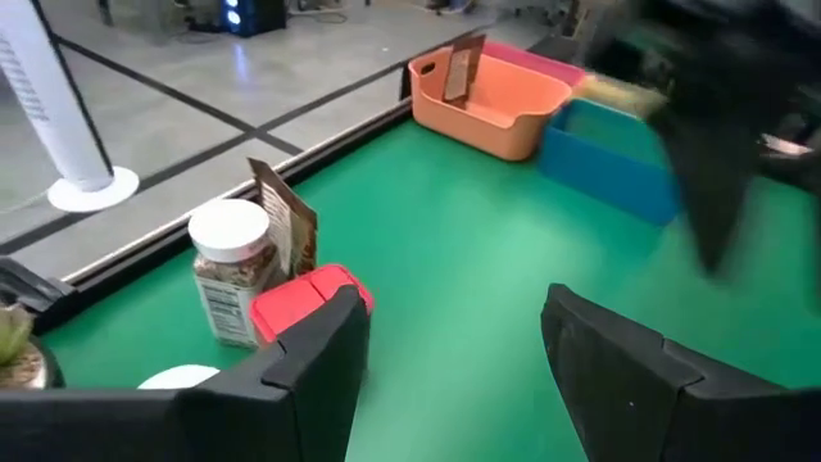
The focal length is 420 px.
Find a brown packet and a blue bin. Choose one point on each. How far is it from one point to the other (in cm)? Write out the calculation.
Brown packet: pixel (463, 66), depth: about 58.0 cm
Blue bin: pixel (603, 155), depth: about 50.3 cm
Difference across the image: about 21.4 cm
Depth difference = 58.0 - 50.3 = 7.7 cm
Straight-line distance = sqrt(difference across the image^2 + depth difference^2) = sqrt(21.4^2 + 7.7^2) = 22.7 cm
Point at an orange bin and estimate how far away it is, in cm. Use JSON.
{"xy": [517, 95], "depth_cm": 64.6}
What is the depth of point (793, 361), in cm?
37.5
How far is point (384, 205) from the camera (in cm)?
46.7
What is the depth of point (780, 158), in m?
0.641
